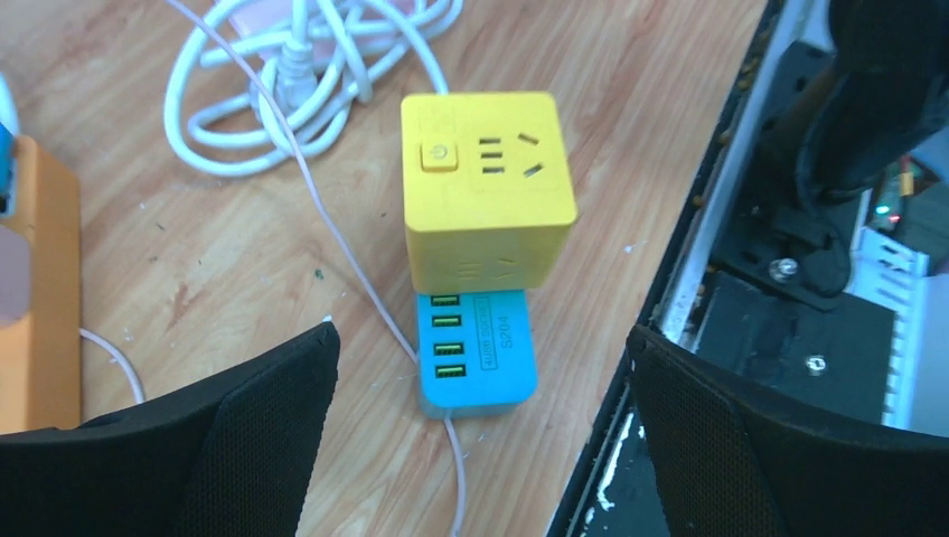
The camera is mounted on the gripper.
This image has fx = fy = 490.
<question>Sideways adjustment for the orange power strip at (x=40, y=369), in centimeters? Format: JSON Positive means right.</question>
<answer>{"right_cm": -17.7}</answer>
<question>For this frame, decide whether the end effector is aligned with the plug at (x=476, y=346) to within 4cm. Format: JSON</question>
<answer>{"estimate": false}</answer>
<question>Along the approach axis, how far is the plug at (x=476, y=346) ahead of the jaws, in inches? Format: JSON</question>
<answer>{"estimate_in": 1.0}</answer>
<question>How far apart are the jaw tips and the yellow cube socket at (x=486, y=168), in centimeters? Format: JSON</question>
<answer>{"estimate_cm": 5.9}</answer>
